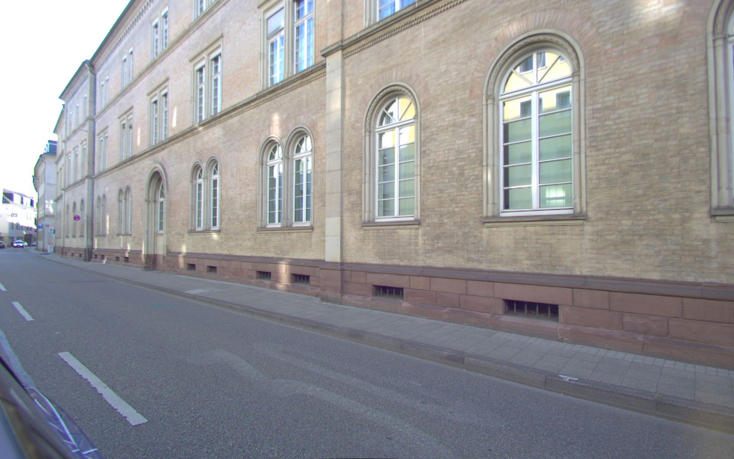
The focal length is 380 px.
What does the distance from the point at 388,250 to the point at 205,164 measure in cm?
983

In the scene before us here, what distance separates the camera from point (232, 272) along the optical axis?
1294cm

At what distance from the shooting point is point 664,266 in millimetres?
4790

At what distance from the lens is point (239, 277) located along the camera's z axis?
12630 mm

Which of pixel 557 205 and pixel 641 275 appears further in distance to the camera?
pixel 557 205

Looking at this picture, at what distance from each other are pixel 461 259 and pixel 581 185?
7.21 ft

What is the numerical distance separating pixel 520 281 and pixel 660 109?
2845 millimetres

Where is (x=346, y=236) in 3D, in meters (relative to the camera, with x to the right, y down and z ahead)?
(-0.34, 0.19, 8.80)

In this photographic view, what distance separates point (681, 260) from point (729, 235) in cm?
53

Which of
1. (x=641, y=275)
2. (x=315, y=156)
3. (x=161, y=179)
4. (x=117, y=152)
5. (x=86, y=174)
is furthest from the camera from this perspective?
(x=86, y=174)

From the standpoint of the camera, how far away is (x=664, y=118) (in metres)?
4.85

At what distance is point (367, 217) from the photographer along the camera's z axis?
27.4ft

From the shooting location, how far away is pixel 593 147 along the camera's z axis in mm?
5367

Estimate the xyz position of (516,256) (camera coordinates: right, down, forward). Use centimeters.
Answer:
(247, 43, 607)

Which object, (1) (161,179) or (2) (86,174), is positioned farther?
(2) (86,174)

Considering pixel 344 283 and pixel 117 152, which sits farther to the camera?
pixel 117 152

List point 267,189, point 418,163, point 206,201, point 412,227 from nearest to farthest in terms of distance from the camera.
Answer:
1. point 412,227
2. point 418,163
3. point 267,189
4. point 206,201

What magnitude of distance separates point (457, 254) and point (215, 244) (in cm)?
1009

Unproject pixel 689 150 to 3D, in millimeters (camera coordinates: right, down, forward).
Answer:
(3995, -927, 4651)

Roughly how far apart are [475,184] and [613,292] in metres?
2.58

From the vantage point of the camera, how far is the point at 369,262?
8.30m

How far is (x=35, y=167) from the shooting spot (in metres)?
58.9

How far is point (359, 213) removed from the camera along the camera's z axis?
8.55m
